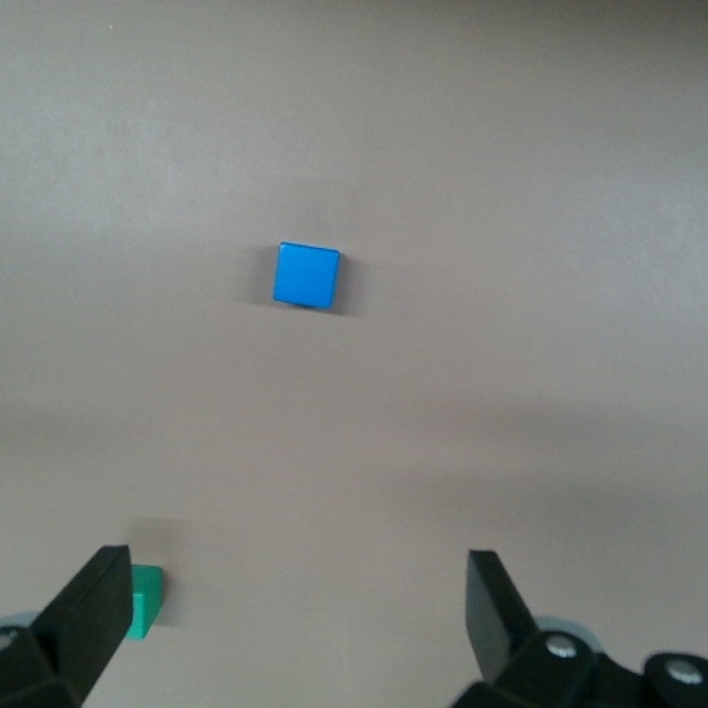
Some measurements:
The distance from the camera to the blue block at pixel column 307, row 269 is 18.9 inches.
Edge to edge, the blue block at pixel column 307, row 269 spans 1.9 inches.
